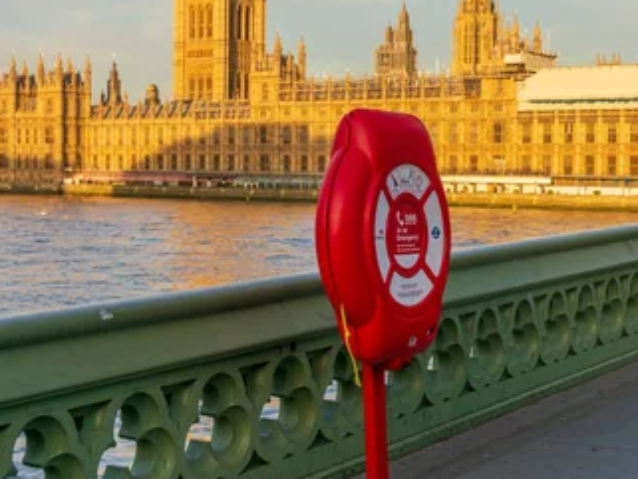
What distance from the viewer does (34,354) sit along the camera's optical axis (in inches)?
133

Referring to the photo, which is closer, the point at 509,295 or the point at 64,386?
the point at 64,386

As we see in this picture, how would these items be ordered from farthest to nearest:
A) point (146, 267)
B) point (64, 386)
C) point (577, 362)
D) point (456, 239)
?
point (456, 239), point (146, 267), point (577, 362), point (64, 386)

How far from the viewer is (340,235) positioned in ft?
11.7

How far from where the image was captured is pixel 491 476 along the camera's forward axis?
15.0ft

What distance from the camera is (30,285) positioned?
36900 mm

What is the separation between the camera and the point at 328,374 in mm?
4504

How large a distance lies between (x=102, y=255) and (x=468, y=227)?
27.3 metres

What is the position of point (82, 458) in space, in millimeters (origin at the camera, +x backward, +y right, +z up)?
(-3519, -627, -581)

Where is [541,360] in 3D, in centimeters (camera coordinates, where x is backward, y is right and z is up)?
(-589, 102, -56)

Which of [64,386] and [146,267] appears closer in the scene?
[64,386]

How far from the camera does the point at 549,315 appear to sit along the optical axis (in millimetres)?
6016

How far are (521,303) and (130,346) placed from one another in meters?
2.48

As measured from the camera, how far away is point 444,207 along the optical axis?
3.90m

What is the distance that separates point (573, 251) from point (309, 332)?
2.18 metres

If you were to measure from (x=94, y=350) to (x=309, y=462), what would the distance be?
1.10 meters

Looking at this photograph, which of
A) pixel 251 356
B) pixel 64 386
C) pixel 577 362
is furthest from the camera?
pixel 577 362

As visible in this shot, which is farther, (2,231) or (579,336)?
(2,231)

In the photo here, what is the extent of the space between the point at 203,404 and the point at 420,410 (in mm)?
1169

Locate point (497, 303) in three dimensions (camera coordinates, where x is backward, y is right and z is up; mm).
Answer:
(-5489, 763, -272)

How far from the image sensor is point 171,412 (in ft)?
12.8

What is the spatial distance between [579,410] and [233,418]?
2.11 metres

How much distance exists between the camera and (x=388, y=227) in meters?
3.68
